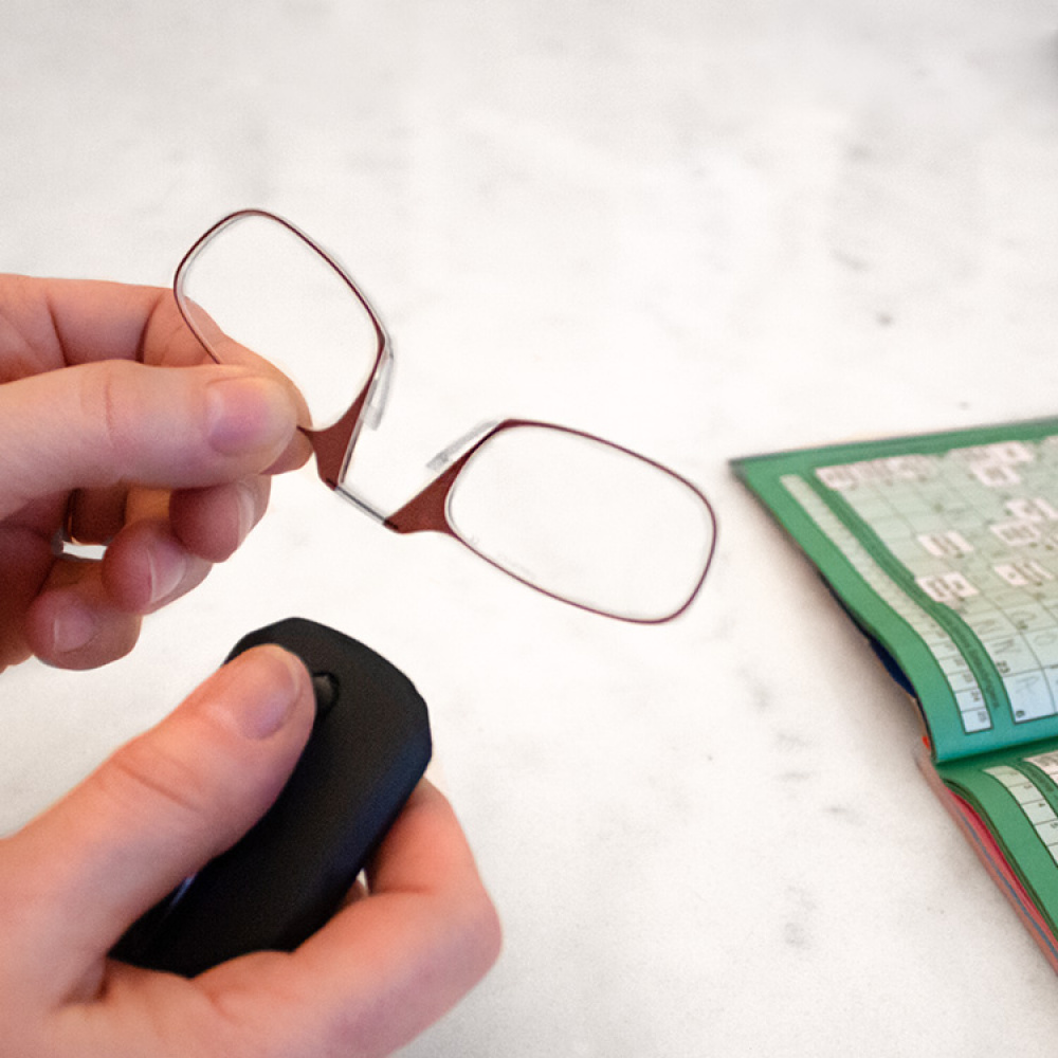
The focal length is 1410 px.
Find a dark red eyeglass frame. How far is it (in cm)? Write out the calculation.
Position in the image: (439, 488)
Opposite edges: (177, 268), (676, 615)
Apparent size = √((676 - 177)² + (615 - 268)²) = 608 px
Actual size ≈ 10.3 cm
Distance = focal length × actual size / apparent size = 1410 × 10.3 / 608 = 23.9 cm
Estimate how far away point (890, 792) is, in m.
0.26
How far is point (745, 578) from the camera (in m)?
0.29
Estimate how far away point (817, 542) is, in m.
0.29
